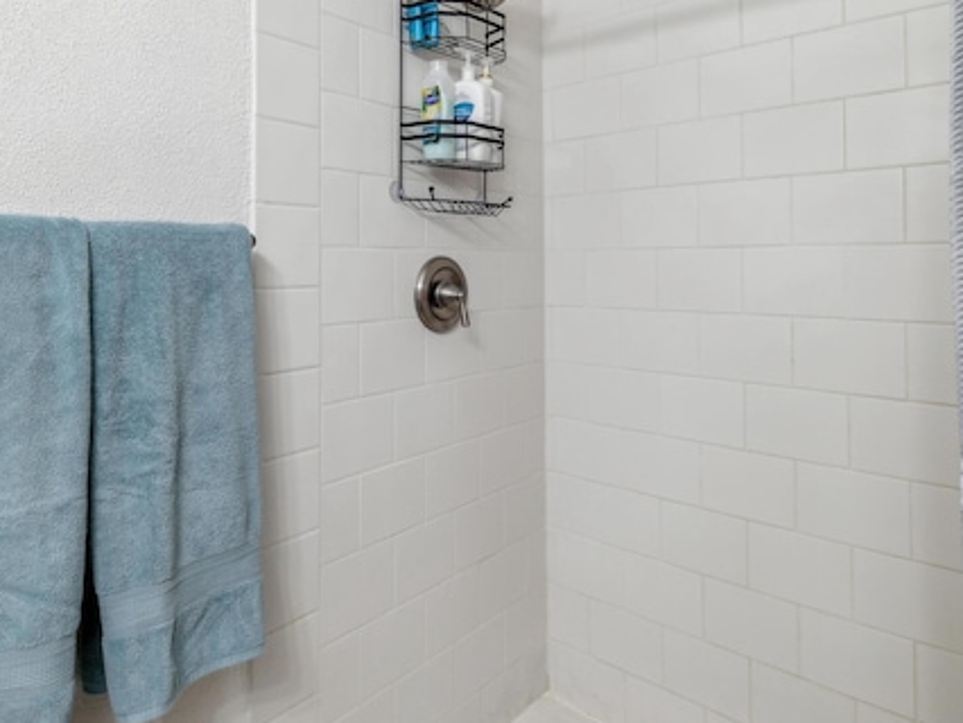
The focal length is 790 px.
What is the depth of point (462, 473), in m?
1.79
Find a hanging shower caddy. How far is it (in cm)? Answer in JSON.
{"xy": [455, 46], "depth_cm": 170.7}
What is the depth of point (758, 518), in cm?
169.7
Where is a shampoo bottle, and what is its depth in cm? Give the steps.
Location: (469, 109)
Opposite edges: (466, 159), (469, 53)
Size in pixels = √((469 − 466)² + (159 − 53)²) = 106 px
Real size ≈ 21.5 cm
Depth = focal length × real size ÷ size in pixels = 790 × 21.5 ÷ 106 = 160.2 cm
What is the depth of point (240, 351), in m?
1.25
